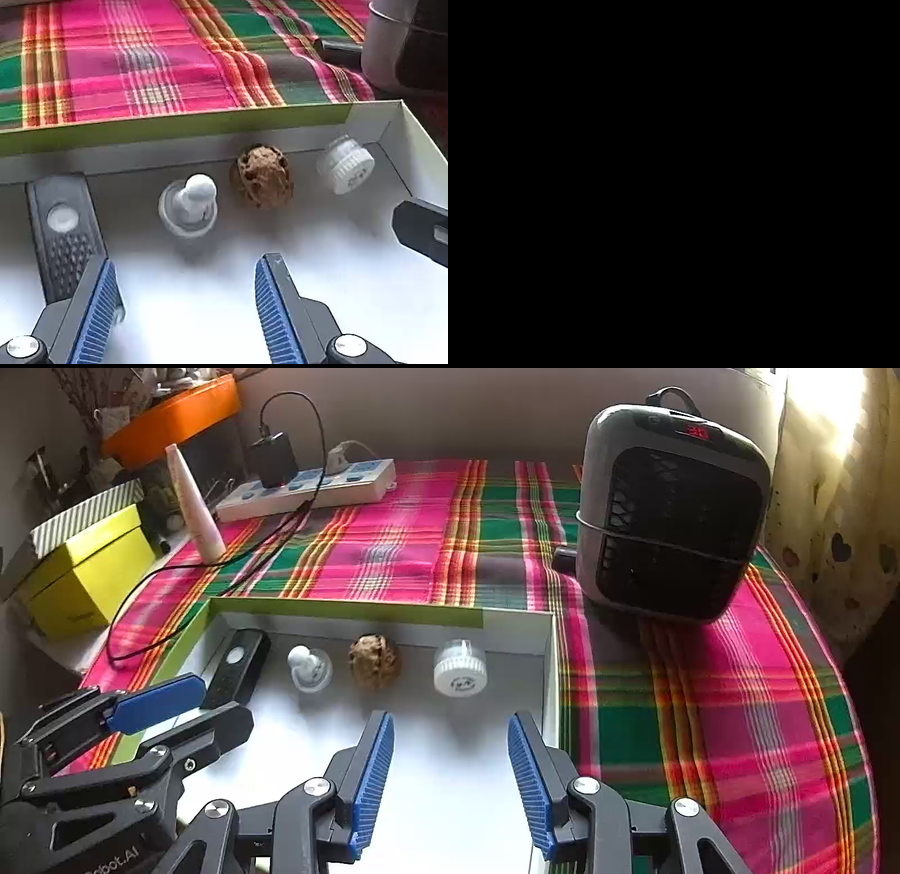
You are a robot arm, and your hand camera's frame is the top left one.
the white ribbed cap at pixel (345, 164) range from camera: 200 millimetres
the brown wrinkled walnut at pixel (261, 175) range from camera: 185 millimetres
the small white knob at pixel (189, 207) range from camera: 172 millimetres
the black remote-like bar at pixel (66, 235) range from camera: 151 millimetres
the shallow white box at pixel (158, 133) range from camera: 188 millimetres
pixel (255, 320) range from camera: 167 millimetres
